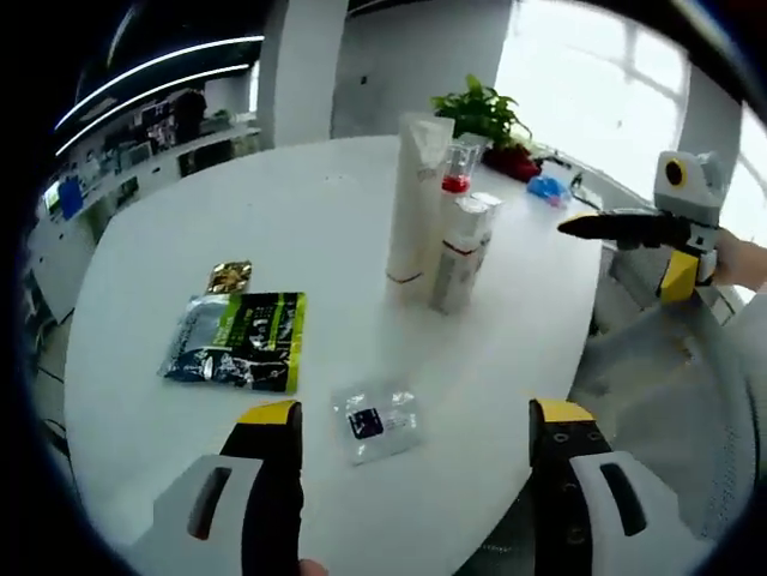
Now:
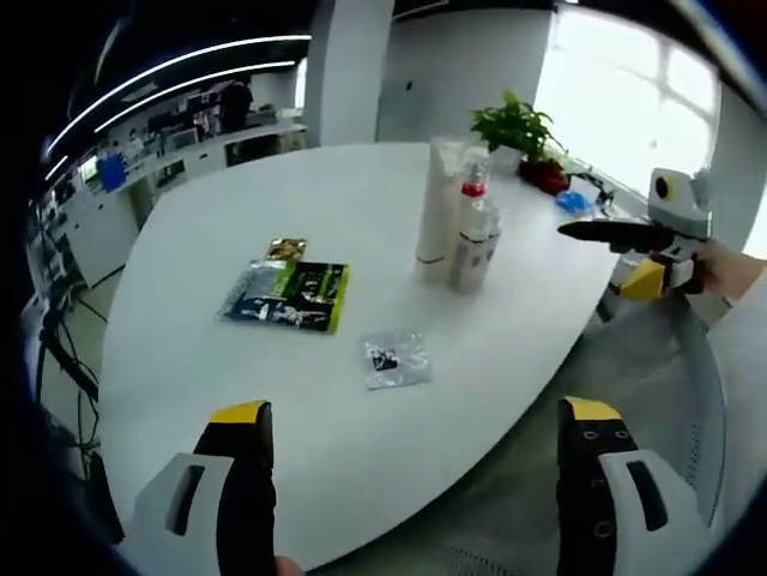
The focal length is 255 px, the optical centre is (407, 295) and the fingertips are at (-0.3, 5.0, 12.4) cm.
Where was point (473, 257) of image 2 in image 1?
[463, 271]
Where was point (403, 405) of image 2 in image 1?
[393, 480]
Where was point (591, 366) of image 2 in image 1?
[602, 387]
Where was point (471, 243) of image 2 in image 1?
[459, 254]
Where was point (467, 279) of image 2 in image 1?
[454, 297]
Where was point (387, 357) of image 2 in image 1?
[368, 418]
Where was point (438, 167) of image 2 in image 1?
[412, 158]
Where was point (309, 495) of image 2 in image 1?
out of view
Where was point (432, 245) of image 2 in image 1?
[407, 259]
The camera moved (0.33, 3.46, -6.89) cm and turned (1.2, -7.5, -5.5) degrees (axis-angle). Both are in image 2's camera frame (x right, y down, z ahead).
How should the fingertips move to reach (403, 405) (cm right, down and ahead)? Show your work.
Same point in image 1: (393, 480)
Lens distortion: too large to triangulate
Depth by eye ≈ 21.4 cm
Right of the camera ≈ -0.4 cm
Down from the camera ≈ 9.8 cm
From the fingertips = (right, down, depth) − fingertips = (-0.4, 9.8, 21.4) − (-0.3, 5.0, 12.4) = (-0.1, 4.8, 9.0) cm
Between the fingers? no
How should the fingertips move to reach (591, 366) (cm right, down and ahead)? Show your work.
Same point in image 1: (602, 387)
Lens distortion: too large to triangulate
Depth by eye ≈ 24.8 cm
Right of the camera ≈ 23.0 cm
Down from the camera ≈ 8.9 cm
From the fingertips = (right, down, depth) − fingertips = (23.0, 8.9, 24.8) − (-0.3, 5.0, 12.4) = (23.3, 3.9, 12.4) cm
Between the fingers? no
